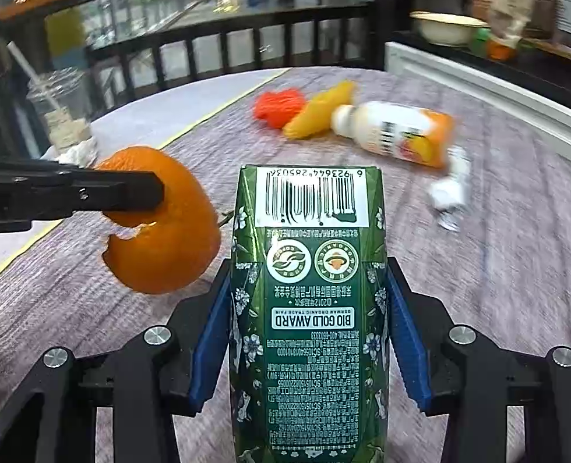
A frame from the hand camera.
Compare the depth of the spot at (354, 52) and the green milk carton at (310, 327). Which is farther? spot at (354, 52)
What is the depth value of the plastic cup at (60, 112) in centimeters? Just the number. 41.6
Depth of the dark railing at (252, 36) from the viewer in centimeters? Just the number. 134.4
